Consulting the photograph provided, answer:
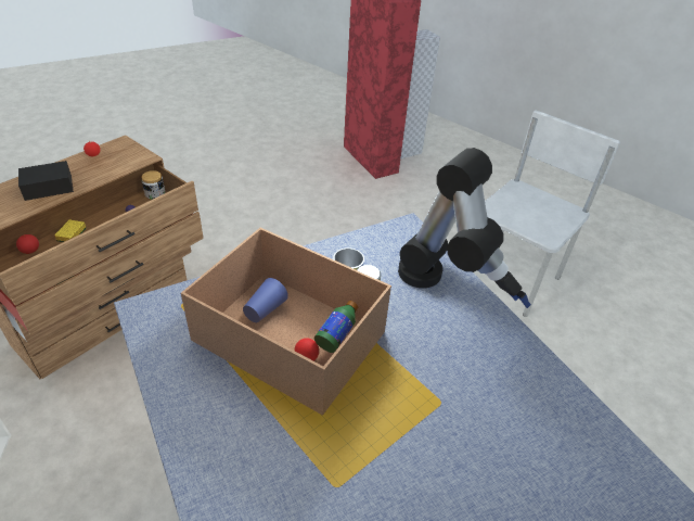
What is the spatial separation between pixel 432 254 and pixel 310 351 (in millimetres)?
441

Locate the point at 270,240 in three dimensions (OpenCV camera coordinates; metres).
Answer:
(-0.206, -0.054, 1.475)

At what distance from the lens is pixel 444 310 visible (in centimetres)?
151.4

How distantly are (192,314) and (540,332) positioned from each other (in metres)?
1.951

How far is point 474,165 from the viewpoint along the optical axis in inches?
51.09

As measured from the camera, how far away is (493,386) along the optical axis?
1.333 m

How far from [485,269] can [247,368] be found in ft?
2.036

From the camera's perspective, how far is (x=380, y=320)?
136.5 cm

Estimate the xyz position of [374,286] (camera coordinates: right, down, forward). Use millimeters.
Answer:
(68, 63, 1357)

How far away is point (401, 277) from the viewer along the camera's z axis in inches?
62.61

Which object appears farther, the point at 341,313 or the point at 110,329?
the point at 110,329

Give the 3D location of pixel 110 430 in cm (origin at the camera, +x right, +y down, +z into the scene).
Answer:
(-95.6, 68.5, 221.3)

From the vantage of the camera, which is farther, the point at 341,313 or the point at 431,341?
the point at 431,341

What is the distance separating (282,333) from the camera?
4.660 feet

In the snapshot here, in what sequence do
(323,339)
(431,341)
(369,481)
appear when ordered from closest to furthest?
(369,481), (323,339), (431,341)

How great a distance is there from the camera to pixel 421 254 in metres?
1.501

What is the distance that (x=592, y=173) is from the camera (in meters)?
2.600

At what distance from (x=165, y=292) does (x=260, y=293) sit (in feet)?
0.960

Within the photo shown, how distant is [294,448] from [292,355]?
20.5 cm

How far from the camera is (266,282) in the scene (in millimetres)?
1454

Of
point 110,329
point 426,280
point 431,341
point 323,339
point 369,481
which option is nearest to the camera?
point 369,481

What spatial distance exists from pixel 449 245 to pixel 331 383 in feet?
1.401

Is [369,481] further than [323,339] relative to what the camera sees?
No
